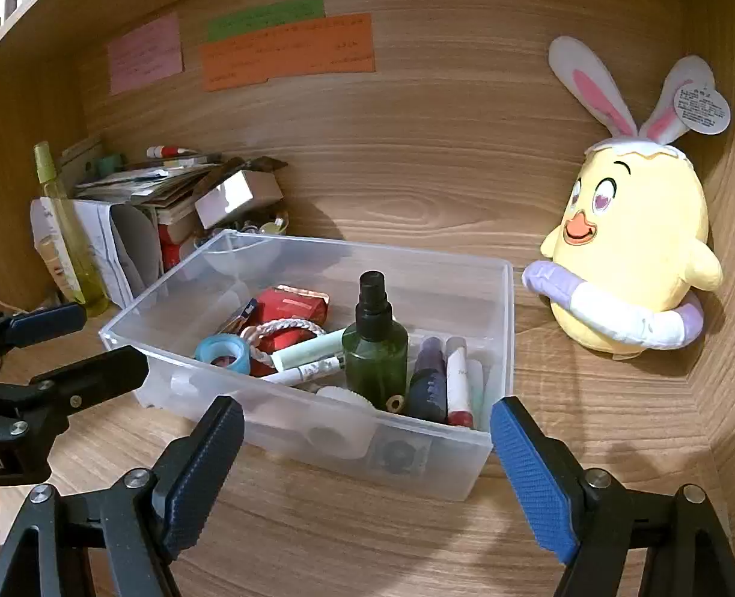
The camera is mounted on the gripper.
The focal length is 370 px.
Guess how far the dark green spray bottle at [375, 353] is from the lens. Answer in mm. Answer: 220
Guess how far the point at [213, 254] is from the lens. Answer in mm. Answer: 316
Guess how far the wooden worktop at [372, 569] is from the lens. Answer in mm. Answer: 156
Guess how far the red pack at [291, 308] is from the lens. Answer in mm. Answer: 305
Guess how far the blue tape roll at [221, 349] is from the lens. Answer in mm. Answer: 257
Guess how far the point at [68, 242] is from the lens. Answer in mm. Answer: 314
